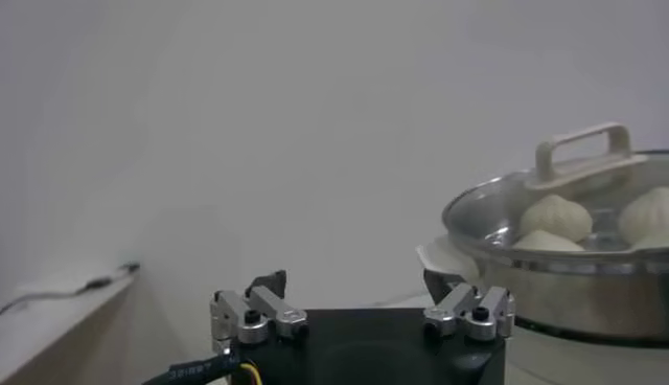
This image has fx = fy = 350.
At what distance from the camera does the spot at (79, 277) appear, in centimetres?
60.8 cm.

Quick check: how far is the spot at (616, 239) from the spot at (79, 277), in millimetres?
800 mm.

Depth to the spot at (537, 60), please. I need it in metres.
0.606 m.

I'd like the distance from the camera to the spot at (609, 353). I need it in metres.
0.241 m.

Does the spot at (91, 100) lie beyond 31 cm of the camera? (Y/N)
Y.

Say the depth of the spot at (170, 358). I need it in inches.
25.6 in.

